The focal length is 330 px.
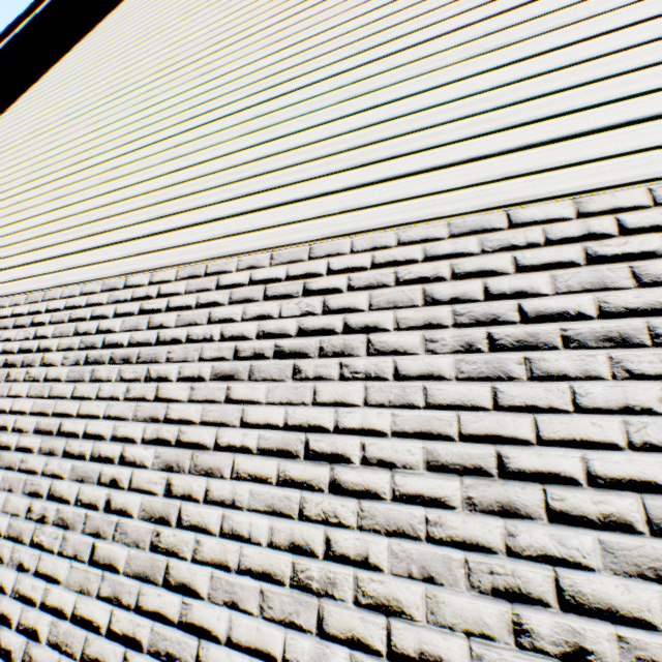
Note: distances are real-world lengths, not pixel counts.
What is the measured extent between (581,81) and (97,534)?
11.1 feet

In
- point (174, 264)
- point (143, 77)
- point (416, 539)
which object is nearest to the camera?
point (416, 539)

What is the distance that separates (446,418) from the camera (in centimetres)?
131

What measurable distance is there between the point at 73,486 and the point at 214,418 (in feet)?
3.27

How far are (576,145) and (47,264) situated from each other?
409 cm

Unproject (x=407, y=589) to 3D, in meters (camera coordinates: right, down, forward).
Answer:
(0.26, 0.90, 1.15)

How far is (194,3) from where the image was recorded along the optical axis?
430 cm

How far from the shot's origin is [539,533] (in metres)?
1.08

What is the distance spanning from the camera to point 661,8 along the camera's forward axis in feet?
5.42

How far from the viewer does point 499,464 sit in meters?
1.19

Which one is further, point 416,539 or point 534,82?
point 534,82

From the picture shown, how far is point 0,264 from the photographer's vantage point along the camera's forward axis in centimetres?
347

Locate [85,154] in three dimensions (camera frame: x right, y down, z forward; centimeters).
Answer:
(-278, -199, 374)

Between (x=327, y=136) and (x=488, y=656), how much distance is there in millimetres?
2682

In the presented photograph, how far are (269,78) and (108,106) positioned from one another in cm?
258

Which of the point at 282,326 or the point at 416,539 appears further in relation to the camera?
the point at 282,326

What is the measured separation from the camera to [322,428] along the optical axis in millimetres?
1483

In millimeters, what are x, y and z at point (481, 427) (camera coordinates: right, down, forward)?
(569, 366, 1251)

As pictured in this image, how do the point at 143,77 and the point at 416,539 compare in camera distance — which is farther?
the point at 143,77

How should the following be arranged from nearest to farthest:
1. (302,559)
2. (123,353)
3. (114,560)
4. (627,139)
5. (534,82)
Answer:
1. (302,559)
2. (627,139)
3. (114,560)
4. (534,82)
5. (123,353)

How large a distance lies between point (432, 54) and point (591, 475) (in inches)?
99.8

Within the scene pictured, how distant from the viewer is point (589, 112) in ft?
5.20

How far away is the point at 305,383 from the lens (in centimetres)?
160
